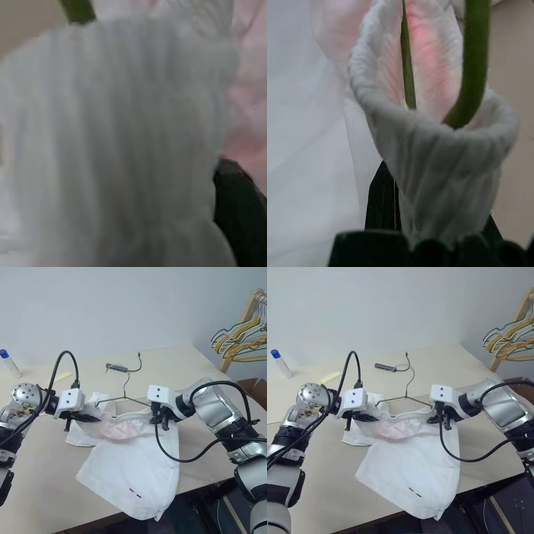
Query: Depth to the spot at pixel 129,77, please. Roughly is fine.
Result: About 3 inches
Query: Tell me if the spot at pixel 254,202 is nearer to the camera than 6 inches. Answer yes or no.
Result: Yes
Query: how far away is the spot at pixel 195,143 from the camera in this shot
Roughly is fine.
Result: About 3 inches
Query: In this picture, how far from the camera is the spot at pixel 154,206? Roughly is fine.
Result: About 3 inches
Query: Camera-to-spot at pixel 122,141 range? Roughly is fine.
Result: About 3 inches
